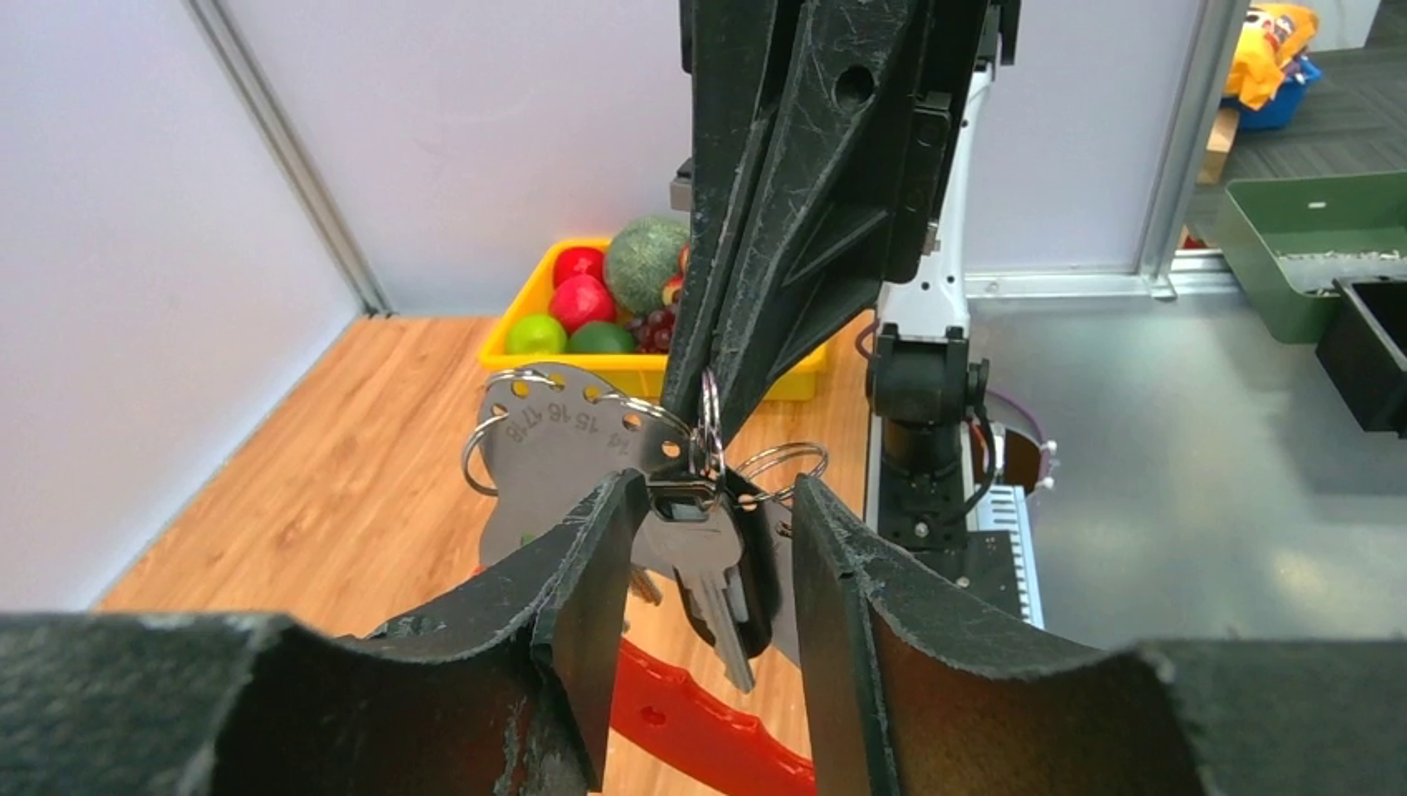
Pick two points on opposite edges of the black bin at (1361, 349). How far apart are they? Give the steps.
Real size ≈ 12.7 cm
Edges: (1361, 279), (1361, 425)
Apparent size = 425 − 279 = 146 px
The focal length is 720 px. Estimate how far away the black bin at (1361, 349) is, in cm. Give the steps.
Distance from the camera = focal length × real size ÷ apparent size = 720 × 12.7 ÷ 146 = 62.6 cm
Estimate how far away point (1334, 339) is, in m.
0.626
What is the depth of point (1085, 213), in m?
0.774
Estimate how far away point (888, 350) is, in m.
0.532
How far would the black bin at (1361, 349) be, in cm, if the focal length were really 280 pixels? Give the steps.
Distance from the camera = focal length × real size ÷ apparent size = 280 × 12.7 ÷ 146 = 24.4 cm
